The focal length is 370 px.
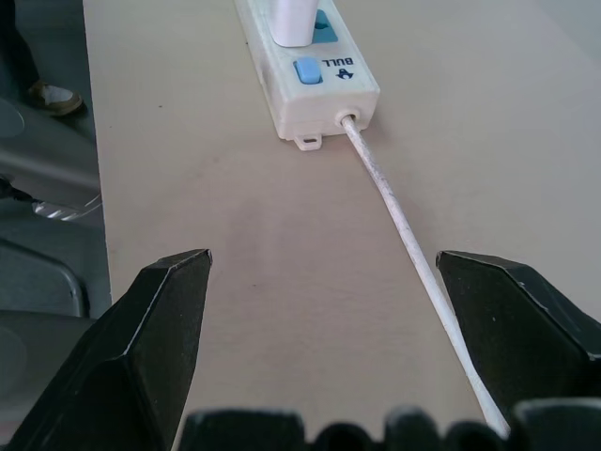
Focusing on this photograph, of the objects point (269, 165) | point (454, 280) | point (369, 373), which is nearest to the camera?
point (454, 280)

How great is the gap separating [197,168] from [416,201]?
0.425 feet

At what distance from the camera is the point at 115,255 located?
0.588 ft

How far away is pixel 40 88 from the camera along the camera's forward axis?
3.227ft

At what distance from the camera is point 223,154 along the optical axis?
8.60 inches

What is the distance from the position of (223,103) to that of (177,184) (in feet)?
0.224

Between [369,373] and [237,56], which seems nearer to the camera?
[369,373]

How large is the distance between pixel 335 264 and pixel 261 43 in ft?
0.455

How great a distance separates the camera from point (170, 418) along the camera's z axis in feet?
0.223

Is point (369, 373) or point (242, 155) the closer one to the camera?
point (369, 373)

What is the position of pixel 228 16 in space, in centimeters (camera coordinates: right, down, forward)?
(-5.2, -16.1, 28.3)

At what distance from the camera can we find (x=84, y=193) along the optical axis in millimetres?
437

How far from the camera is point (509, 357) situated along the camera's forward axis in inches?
2.82

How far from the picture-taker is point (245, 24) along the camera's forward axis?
10.18 inches

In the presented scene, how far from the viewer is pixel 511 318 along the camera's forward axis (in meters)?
0.071

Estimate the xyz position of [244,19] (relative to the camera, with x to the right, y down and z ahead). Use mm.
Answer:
(-36, -145, 259)

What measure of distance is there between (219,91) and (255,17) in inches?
1.99

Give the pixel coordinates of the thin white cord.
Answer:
[406, 232]
